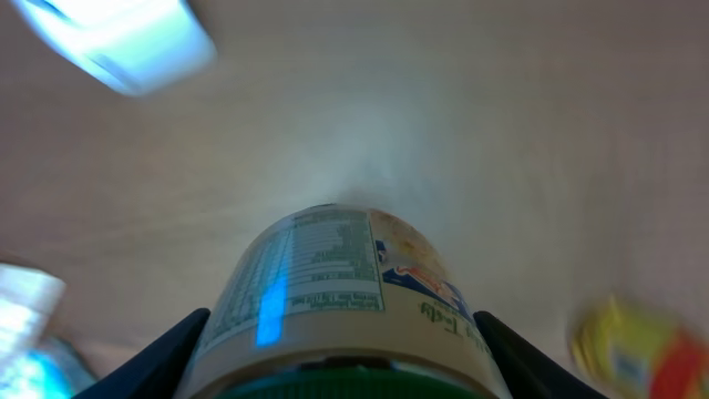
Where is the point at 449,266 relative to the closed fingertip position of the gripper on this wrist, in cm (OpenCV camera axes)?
(7.9, 2.1, 19.6)

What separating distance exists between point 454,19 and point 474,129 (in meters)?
0.093

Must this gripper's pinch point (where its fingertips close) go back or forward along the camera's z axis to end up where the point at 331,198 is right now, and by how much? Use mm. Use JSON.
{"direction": "forward", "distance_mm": 198}

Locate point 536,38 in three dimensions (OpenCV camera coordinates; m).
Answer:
(0.154, -0.132, 0.295)

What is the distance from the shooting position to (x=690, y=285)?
0.946 feet

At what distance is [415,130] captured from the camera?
0.963ft

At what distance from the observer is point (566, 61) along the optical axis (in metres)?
0.294

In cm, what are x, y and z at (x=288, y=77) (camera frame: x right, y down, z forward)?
(-5.2, -9.9, 29.6)

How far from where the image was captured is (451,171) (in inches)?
11.51

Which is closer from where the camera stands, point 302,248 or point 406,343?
point 406,343

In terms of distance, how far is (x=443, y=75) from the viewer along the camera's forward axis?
295 mm

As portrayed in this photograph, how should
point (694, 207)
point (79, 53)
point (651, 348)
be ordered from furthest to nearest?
point (694, 207) > point (651, 348) > point (79, 53)

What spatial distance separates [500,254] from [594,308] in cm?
8.8

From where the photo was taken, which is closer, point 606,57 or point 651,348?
point 651,348

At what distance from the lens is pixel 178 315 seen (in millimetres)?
291

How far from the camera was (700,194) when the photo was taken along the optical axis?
0.291m

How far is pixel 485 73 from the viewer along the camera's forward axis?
29.5cm

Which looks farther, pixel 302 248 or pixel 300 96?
pixel 300 96

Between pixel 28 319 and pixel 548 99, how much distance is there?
17.68 inches

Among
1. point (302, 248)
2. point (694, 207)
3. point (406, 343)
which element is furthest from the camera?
point (694, 207)

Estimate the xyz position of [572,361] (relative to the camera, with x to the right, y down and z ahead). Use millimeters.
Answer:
(178, 132, 287)

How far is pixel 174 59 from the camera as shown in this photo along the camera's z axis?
0.296 meters

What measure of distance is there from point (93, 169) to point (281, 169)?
0.157m

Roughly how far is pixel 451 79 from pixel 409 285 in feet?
0.849

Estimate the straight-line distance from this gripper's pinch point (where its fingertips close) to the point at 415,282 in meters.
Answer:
0.029

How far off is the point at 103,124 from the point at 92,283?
0.131 m

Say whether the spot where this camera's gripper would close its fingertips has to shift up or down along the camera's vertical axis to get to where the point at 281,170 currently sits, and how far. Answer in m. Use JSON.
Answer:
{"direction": "up", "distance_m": 0.057}
